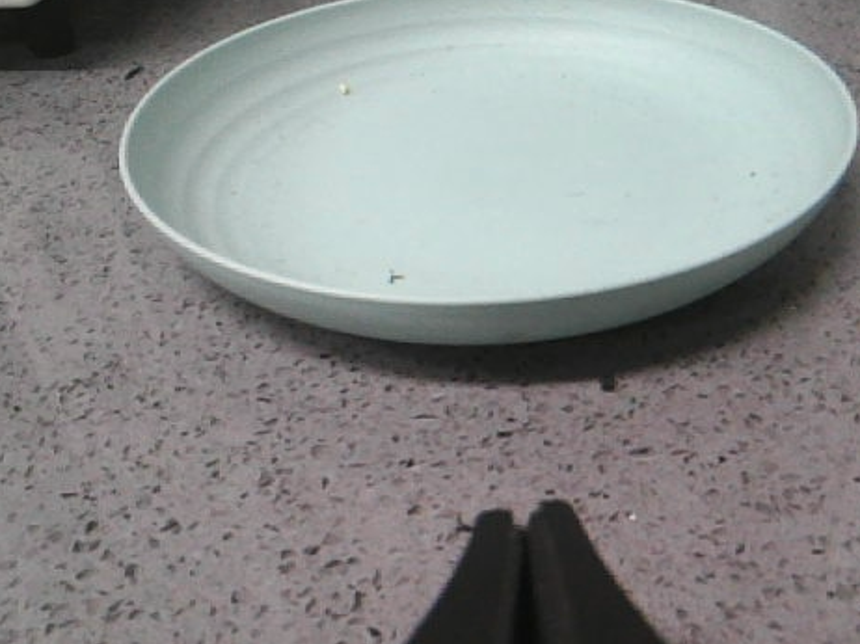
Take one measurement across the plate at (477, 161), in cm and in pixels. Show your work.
True span: about 18.1 cm
Edges: (121, 163), (846, 163)
Span in the image = 846 - 121 = 725 px
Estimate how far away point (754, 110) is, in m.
0.289
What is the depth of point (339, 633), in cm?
15.5
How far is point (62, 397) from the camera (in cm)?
20.4
